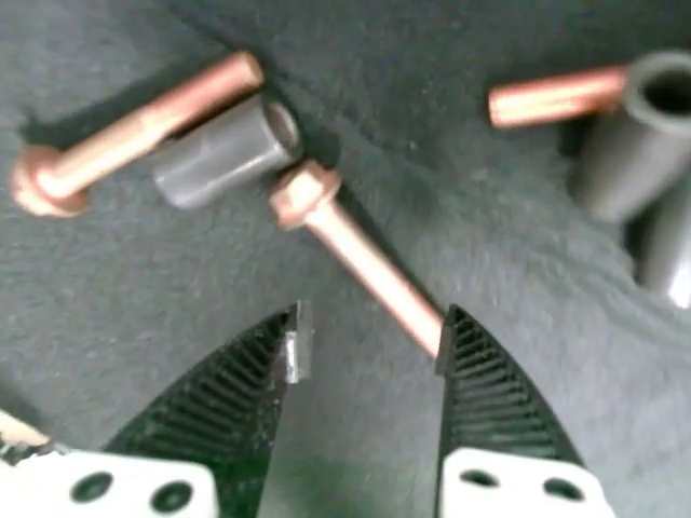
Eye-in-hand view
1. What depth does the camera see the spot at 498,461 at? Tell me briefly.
Estimated at 8 centimeters.
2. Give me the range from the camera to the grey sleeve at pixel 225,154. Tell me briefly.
Depth: 12 centimeters.
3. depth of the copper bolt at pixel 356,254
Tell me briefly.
13 centimeters.
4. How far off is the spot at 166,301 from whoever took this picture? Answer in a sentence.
It's 17 centimeters away.
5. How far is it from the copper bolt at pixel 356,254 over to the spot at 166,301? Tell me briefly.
Just about 7 centimeters.
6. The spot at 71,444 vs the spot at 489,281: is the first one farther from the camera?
yes
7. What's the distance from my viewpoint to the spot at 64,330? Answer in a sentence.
It's about 18 centimeters away.
